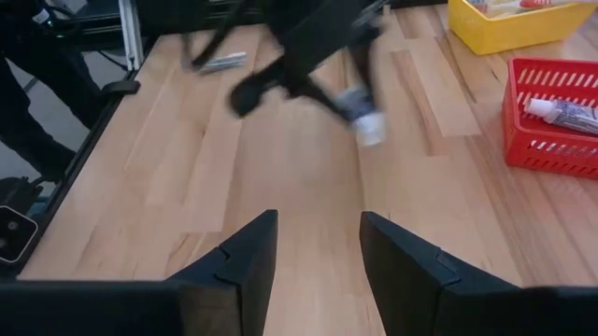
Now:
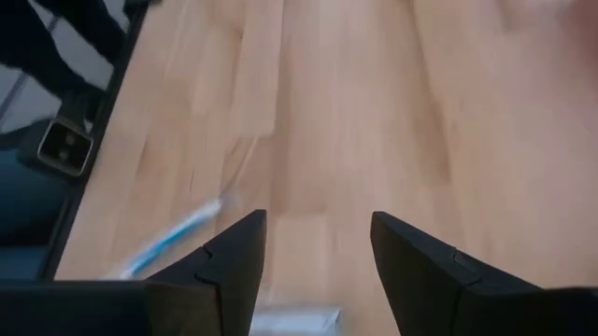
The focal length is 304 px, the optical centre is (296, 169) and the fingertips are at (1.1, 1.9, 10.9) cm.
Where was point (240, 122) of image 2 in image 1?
[191, 218]
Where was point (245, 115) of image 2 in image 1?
[196, 210]
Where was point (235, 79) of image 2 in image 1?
[193, 174]
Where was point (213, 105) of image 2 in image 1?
[167, 197]
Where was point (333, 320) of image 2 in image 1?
out of view
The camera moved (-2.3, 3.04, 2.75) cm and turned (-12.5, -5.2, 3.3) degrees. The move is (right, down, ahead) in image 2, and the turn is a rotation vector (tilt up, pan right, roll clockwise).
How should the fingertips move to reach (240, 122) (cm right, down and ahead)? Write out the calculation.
Same point in image 1: (191, 218)
Lens distortion: small
Without the rotation = (191, 218) rotated by (12.5, 5.2, -3.3) degrees = (223, 156)
Shift in y = 156 − 122 = 34 px
Pixels from centre = 156 − 169 = -13 px
Depth = (focal length × move down − pixels from centre × move ahead) / shift = (304 × 3.04 − (-13) × 2.75) / 34 = (924.16 − (-35.75)) / 34 = 959.91 / 34 = 28.2 cm
Right of the camera = (x − centre x) × depth / focal length = (240 − 296) × 28.2 / 304 = -5.2 cm
Down from the camera = (y − centre y) × depth / focal length = (122 − 169) × 28.2 / 304 = -4.4 cm
From the fingertips = (right, down, depth) − fingertips = (-5.2, -4.4, 28.2) − (1.1, 1.9, 10.9) = (-6.3, -6.3, 17.3) cm
Between the fingers? no
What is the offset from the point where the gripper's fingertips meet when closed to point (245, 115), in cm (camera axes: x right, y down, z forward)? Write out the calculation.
Same point in image 1: (196, 210)
Lens distortion: small
Without the rotation = (196, 210) rotated by (12.5, 5.2, -3.3) degrees = (227, 148)
Shift in y = 148 − 115 = 33 px
Pixels from centre = 148 − 169 = -21 px
Depth = (focal length × move down − pixels from centre × move ahead) / shift = (304 × 3.04 − (-21) × 2.75) / 33 = (924.16 − (-57.75)) / 33 = 981.91 / 33 = 29.8 cm
Right of the camera = (x − centre x) × depth / focal length = (245 − 296) × 29.8 / 304 = -5.0 cm
Down from the camera = (y − centre y) × depth / focal length = (115 − 169) × 29.8 / 304 = -5.3 cm
From the fingertips = (right, down, depth) − fingertips = (-5.0, -5.3, 29.8) − (1.1, 1.9, 10.9) = (-6.1, -7.2, 18.9) cm
Between the fingers? no
